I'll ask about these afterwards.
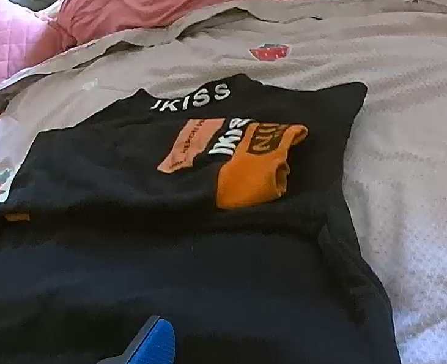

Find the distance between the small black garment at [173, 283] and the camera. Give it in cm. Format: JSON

{"value_cm": 23}

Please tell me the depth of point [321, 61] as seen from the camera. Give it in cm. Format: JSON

{"value_cm": 41}

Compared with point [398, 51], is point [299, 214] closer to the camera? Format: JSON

{"value": true}

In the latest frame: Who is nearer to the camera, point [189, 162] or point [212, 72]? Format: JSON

{"value": "point [189, 162]"}

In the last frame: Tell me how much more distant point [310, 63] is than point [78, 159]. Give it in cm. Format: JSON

{"value_cm": 6}

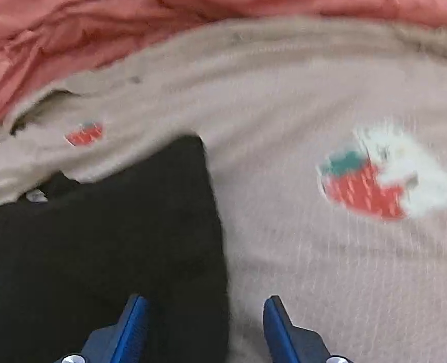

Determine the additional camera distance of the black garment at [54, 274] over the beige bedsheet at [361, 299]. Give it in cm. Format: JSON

{"value_cm": 3}

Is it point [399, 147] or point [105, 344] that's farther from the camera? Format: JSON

{"value": "point [399, 147]"}

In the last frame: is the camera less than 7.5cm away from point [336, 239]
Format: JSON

{"value": false}

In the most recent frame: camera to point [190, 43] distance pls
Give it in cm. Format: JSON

{"value_cm": 42}

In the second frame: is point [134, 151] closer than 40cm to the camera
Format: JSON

{"value": true}

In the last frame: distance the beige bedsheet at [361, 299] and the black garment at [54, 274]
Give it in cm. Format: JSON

{"value_cm": 17}

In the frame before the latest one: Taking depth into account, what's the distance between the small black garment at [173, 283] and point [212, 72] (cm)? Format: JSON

{"value_cm": 31}

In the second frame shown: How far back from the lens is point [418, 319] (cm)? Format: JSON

{"value_cm": 12}

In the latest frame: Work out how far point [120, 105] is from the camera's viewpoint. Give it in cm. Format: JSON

{"value_cm": 37}

